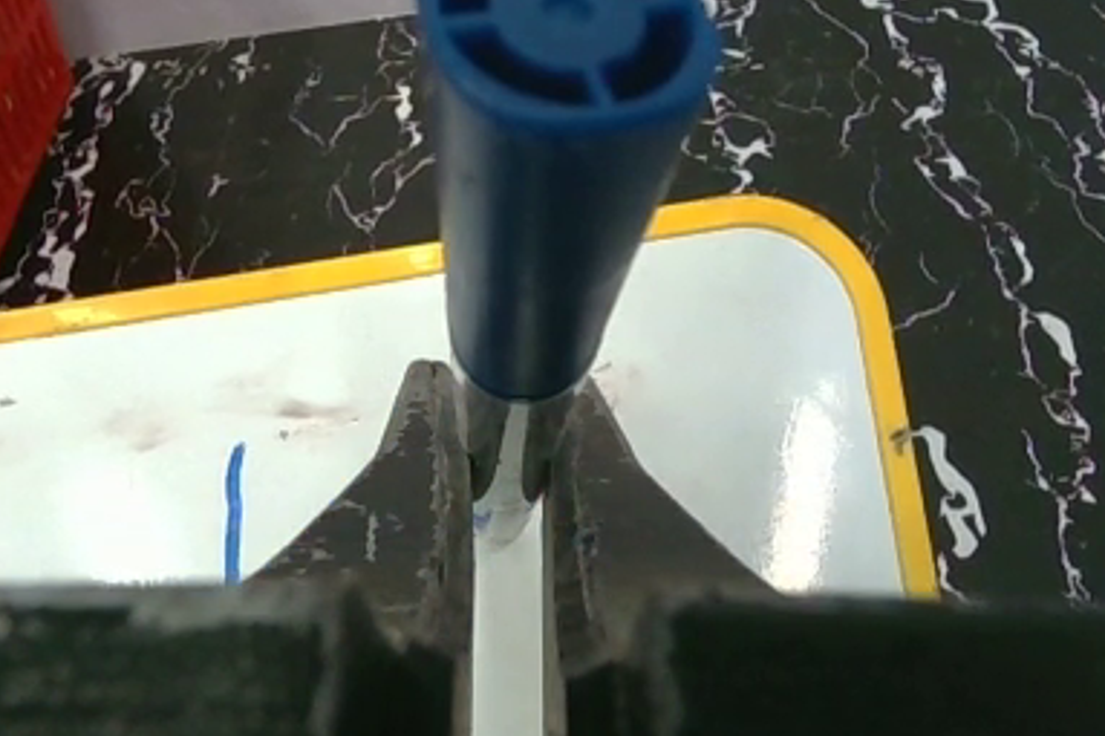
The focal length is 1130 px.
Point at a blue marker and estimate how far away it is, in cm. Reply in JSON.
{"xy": [564, 116], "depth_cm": 5.0}
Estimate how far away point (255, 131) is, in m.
0.588
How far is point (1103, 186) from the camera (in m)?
0.476
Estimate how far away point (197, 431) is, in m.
0.201
